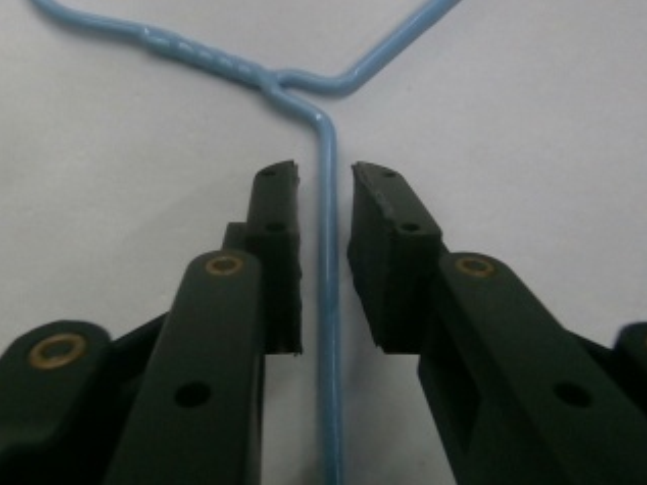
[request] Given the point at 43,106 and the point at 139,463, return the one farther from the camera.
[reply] The point at 43,106
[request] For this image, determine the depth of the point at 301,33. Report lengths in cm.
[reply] 12.2 cm
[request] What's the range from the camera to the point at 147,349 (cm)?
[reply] 6.4 cm
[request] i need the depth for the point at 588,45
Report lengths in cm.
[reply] 13.0 cm
